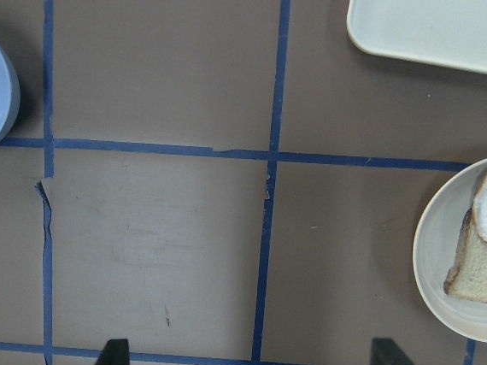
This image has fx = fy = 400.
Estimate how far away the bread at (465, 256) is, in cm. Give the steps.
Physical size ≈ 8.9 cm
Edges: (465, 214), (465, 298)
Apparent size = 298 − 214 = 84 px
Distance from the camera = focal length × physical size ÷ apparent size = 400 × 8.9 ÷ 84 = 42.4 cm
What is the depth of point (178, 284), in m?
0.444
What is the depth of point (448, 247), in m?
0.424
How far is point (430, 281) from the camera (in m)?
0.424
